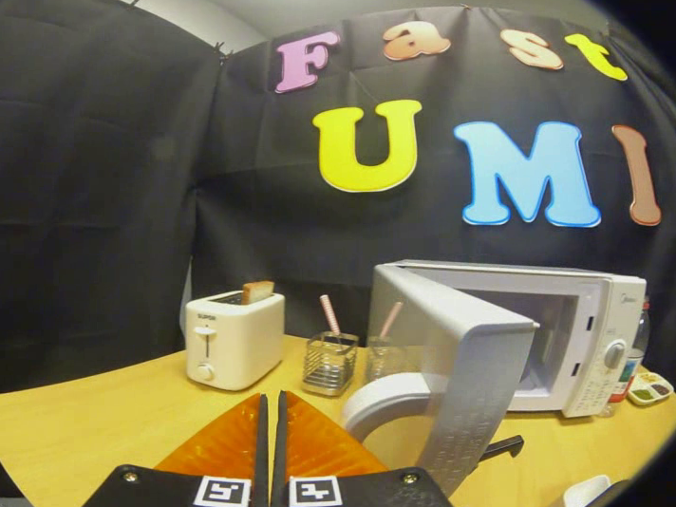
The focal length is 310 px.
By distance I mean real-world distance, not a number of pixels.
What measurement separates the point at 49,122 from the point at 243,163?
26.04 inches

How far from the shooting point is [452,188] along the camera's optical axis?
0.716 meters

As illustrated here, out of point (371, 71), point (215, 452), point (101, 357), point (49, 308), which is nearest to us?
point (215, 452)

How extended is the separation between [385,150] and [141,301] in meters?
0.890

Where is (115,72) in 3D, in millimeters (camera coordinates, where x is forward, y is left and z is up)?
(660, 682, 725)

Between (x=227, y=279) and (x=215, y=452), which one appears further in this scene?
(x=227, y=279)

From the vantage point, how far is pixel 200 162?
101.8cm

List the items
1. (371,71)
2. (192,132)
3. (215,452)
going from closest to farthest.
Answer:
(215,452) < (371,71) < (192,132)

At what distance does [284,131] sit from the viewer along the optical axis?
924 millimetres

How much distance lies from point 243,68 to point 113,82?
0.542 meters

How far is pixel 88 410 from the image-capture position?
1.032 feet

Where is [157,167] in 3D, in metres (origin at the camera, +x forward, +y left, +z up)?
(0.856, 0.571, 0.337)

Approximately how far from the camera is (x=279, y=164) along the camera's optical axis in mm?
911

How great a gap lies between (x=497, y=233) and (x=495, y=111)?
0.371 meters

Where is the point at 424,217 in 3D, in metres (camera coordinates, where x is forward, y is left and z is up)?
(0.744, -0.216, 0.101)

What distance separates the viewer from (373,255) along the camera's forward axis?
795 millimetres

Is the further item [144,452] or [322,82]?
[322,82]

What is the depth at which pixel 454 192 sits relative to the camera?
0.715m

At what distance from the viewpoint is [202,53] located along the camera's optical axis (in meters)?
0.982

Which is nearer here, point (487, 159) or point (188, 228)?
point (487, 159)

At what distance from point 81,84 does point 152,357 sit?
108.4 cm

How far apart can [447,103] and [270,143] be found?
0.569 metres

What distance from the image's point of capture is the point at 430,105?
745 millimetres
